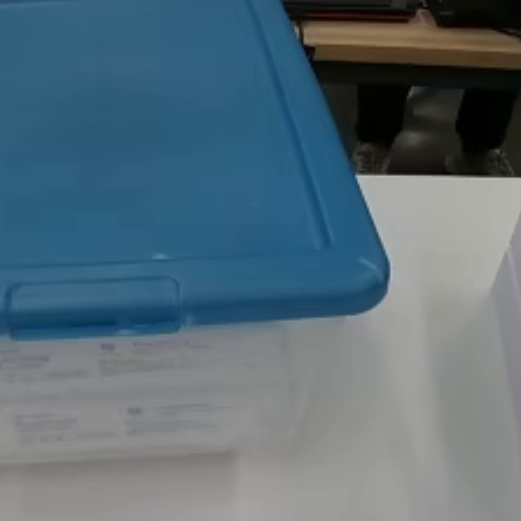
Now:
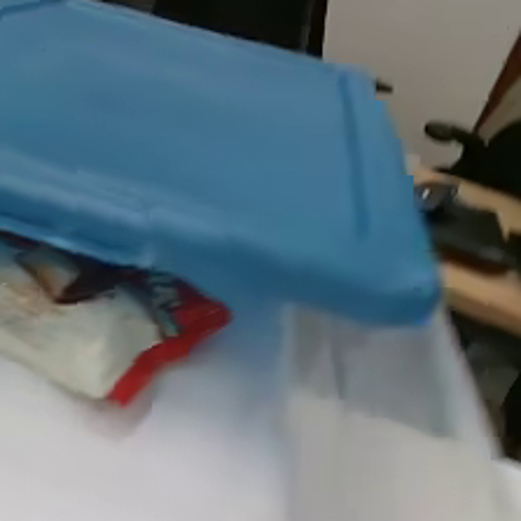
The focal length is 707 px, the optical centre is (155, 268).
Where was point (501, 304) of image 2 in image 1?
[415, 45]
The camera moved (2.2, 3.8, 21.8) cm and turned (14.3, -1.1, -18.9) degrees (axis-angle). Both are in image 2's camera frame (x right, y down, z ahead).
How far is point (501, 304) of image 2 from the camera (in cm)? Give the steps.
In image 1: (415, 45)
Lens distortion: small
Corrected for the turn = (415, 45) rotated by (-14.3, 1.1, 18.9) degrees = (451, 319)
Disparity in x = 451 - 501 = -50 px
Pixels from centre = 451 - 155 = 296 px
Depth = (focal length * move right - pixels from centre * move ahead) / disparity = (707 * 2.2 - 296 * 21.8) / (-50) = (1555.4 - 6452.8) / (-50) = -4897.4 / (-50) = 97.9 cm
